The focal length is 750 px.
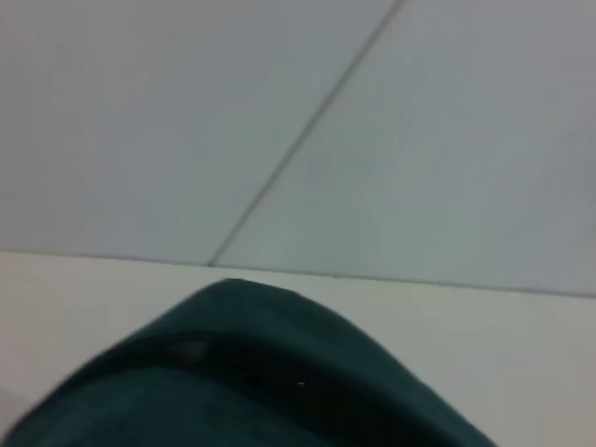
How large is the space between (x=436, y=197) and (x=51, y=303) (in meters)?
0.290

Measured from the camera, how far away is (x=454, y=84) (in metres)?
0.479

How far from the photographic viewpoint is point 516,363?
681mm

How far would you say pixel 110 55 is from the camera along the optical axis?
368 mm

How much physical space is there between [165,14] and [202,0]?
0.019 meters

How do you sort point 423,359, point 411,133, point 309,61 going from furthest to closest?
point 423,359
point 411,133
point 309,61

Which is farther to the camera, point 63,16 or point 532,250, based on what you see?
point 532,250

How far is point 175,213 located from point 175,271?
54 millimetres

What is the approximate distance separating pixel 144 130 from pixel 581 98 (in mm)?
312

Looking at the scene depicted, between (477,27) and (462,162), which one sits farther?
(462,162)

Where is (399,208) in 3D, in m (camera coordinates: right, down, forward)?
(0.076, -0.011, 0.566)

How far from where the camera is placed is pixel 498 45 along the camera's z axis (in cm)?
46.6

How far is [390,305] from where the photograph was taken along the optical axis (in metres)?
0.631

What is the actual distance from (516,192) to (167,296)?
29.4cm

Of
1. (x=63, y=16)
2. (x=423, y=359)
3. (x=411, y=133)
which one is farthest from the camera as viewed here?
(x=423, y=359)

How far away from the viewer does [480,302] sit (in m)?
0.723

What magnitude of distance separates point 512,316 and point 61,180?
483 mm

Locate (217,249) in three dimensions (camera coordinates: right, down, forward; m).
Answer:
(-0.056, 0.018, 0.521)

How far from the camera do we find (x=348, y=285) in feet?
2.016

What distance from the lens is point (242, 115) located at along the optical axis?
17.03 inches

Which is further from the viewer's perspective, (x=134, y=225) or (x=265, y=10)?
(x=134, y=225)

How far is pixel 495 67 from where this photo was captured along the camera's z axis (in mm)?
481

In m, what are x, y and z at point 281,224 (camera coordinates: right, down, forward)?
(-0.011, 0.001, 0.527)
